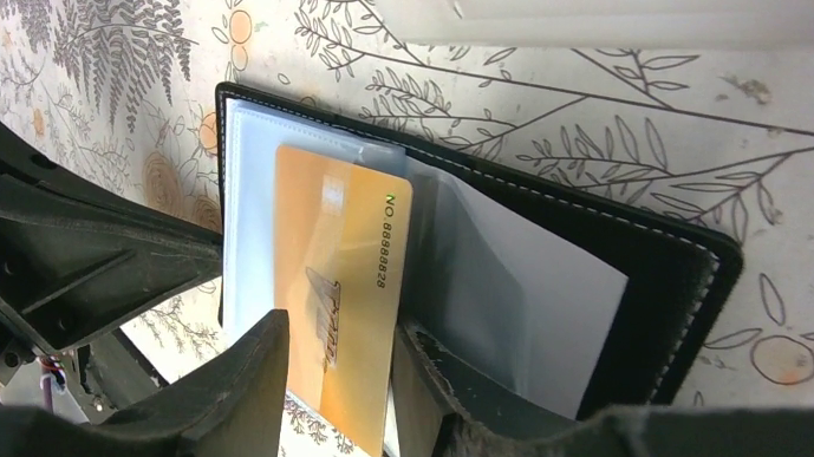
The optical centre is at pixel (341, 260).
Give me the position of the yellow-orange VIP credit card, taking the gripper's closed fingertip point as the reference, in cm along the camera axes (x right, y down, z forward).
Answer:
(0.1, -3.4, -1.2)
